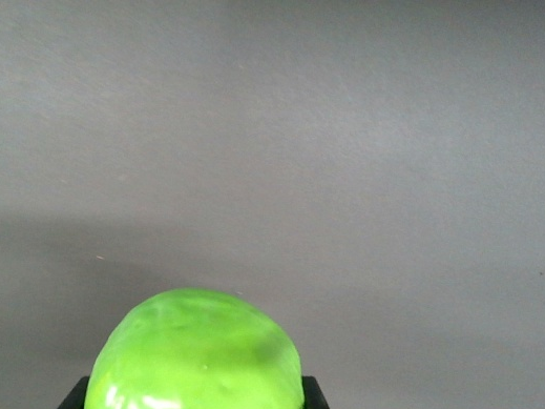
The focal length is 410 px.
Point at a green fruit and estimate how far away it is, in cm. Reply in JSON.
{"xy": [194, 405], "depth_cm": 11.6}
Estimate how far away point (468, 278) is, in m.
0.312
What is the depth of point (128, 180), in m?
0.300
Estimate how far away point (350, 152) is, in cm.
29.3
